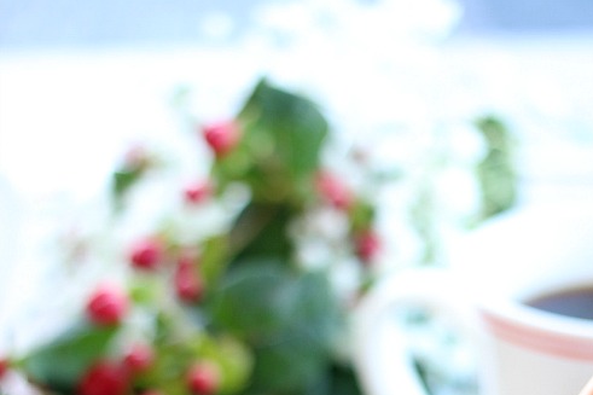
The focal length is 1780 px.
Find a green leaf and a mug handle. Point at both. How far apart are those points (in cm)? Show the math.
Green leaf: at (279, 321), depth ≈ 57.9 cm
Mug handle: at (400, 369), depth ≈ 55.2 cm
Difference across the image ≈ 4.2 cm
Depth difference = 57.9 - 55.2 = 2.7 cm
Distance = √(difference across the image² + depth difference²) = √(4.2² + 2.7²) = 5.0 cm
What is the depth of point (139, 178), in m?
0.609
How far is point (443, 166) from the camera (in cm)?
63.3
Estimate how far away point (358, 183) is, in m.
0.627
